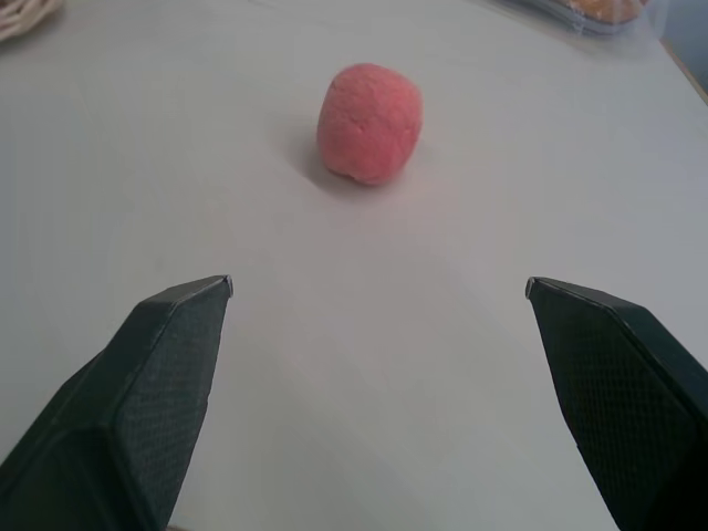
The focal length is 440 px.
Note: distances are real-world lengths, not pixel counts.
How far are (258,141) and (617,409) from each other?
248mm

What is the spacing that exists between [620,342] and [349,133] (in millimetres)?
190

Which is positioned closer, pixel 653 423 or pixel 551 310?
pixel 653 423

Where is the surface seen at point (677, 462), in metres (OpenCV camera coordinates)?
(0.043, 0.026, 0.057)

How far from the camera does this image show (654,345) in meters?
0.065

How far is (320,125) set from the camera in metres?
0.246

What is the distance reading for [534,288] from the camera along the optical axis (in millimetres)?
101

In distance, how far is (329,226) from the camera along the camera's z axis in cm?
23.4

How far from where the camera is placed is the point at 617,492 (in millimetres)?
68

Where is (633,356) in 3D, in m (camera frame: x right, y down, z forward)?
(0.043, 0.014, 0.066)

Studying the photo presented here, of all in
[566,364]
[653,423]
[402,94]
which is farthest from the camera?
[402,94]

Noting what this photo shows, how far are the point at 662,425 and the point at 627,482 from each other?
1.3cm

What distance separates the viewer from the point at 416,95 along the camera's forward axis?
246mm

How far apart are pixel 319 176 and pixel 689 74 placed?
493 mm

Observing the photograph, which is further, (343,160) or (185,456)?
(343,160)

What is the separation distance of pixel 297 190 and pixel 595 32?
1.527 ft

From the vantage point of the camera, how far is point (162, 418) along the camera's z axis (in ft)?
0.214

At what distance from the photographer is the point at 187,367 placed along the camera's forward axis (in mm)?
76

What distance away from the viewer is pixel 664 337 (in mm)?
66

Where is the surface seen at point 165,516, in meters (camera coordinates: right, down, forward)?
(-0.028, 0.038, 0.066)

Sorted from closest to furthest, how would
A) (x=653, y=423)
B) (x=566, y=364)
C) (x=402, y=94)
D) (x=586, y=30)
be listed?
(x=653, y=423), (x=566, y=364), (x=402, y=94), (x=586, y=30)

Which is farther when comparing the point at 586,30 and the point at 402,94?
the point at 586,30
